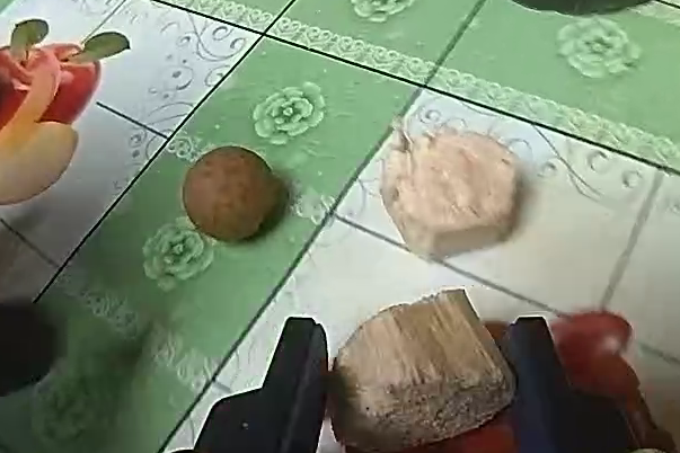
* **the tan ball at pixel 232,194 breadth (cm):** 2
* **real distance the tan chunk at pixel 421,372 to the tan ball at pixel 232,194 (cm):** 7
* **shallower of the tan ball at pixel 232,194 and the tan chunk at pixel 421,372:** tan chunk
